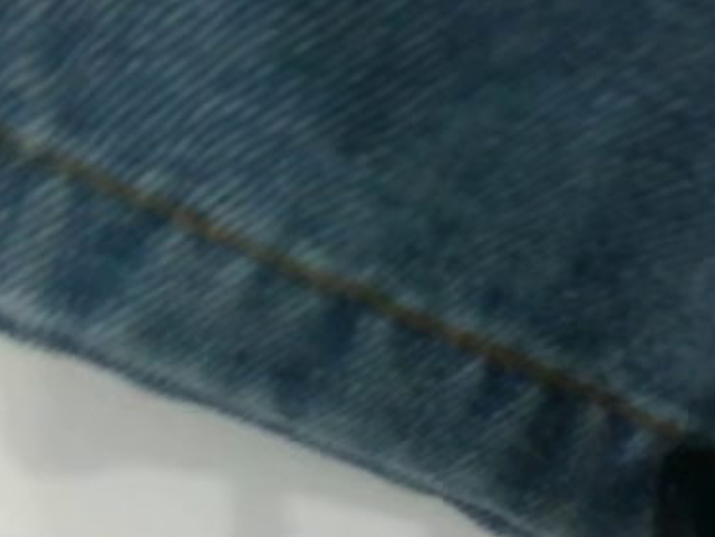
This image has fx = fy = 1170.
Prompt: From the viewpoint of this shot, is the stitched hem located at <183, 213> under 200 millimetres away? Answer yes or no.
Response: Yes

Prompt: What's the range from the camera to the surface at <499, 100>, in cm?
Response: Somewhere near 9.9 centimetres.

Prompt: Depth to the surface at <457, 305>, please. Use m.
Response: 0.107 metres.

